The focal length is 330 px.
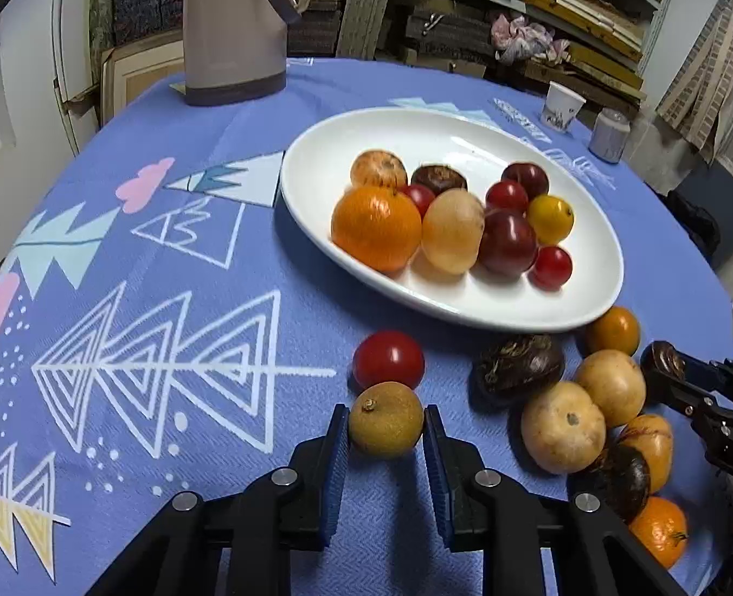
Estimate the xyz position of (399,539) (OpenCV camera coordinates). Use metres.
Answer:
(0.012, 0.097, 0.108)

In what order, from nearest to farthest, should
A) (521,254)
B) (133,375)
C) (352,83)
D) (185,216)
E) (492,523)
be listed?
(492,523), (133,375), (521,254), (185,216), (352,83)

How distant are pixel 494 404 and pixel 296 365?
9.9 cm

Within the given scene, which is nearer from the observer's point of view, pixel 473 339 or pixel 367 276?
pixel 367 276

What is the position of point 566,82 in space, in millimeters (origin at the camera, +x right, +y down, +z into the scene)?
(860, -996, 1060)

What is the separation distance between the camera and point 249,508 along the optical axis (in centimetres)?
6.2

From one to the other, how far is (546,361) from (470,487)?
0.265 ft

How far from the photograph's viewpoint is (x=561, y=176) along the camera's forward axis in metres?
0.264

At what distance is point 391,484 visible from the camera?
0.124m

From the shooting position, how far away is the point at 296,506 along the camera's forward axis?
0.221ft

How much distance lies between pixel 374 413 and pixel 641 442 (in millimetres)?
134

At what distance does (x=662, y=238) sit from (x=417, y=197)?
1.263 feet

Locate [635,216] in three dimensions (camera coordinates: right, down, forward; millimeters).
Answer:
(353, -121, 329)

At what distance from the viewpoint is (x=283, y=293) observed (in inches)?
7.12

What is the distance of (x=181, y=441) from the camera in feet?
0.402

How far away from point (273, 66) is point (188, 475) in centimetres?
48.4

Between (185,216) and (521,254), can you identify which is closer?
(521,254)

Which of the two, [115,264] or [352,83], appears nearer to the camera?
[115,264]

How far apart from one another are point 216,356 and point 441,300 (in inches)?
4.79

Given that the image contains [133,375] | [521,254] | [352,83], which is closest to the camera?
[133,375]

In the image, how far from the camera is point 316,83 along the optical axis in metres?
0.435

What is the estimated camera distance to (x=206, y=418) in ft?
0.431

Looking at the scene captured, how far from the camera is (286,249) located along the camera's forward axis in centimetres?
20.2
